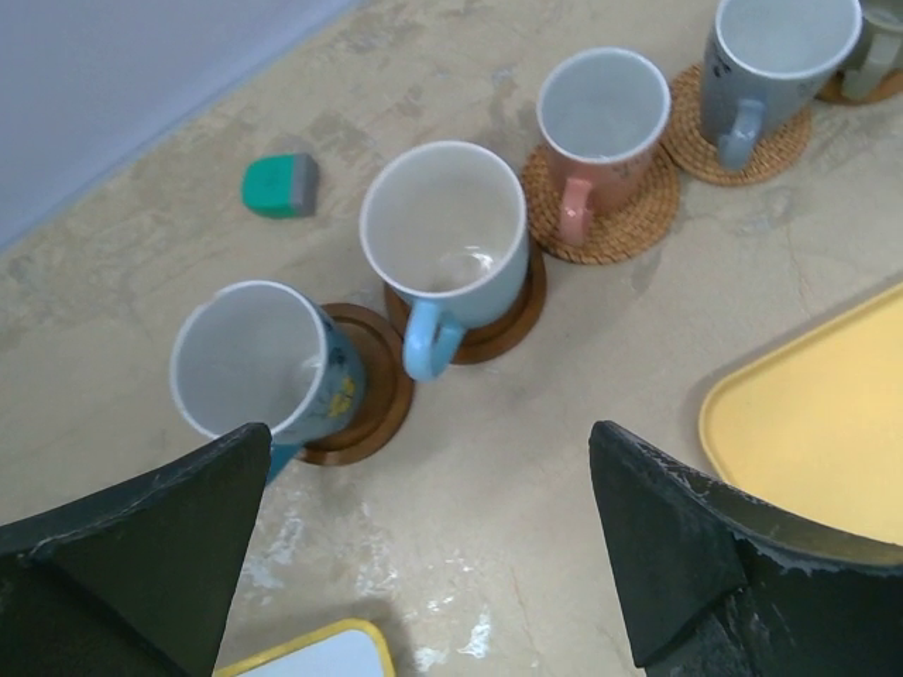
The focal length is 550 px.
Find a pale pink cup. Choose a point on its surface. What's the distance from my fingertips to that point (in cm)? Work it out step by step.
Where the fingertips would meet: pixel (428, 435), depth ≈ 14.8 cm
Pale pink cup: pixel (603, 106), depth ≈ 32.1 cm
Forward = object depth - fingertip depth = 32.1 - 14.8 = 17.3 cm
Right of the fingertips ≈ 9.3 cm
Down from the fingertips ≈ -16.4 cm
Total distance = √(forward² + right² + down²) = √(17.3² + 9.3² + (-16.4)²) = 25.6 cm
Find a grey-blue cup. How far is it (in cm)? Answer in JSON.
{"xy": [772, 50], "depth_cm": 30.4}
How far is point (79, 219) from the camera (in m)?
0.45
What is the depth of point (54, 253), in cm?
44.7
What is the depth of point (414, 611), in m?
0.33
